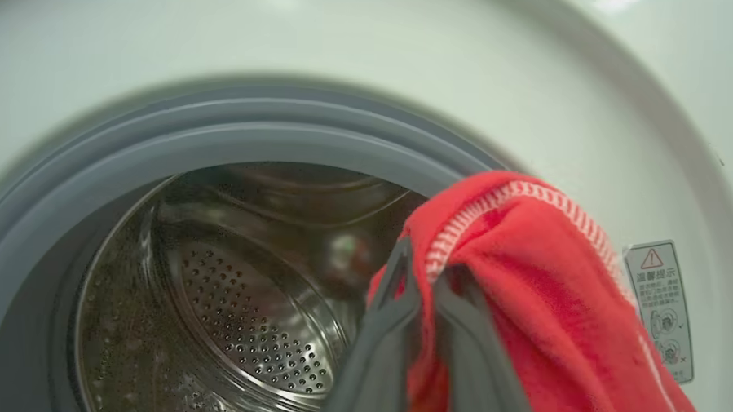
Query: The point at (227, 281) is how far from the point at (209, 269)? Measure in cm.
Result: 2.3
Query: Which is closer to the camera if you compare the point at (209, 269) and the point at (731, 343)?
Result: point at (731, 343)
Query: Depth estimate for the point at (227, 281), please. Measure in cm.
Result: 46.9
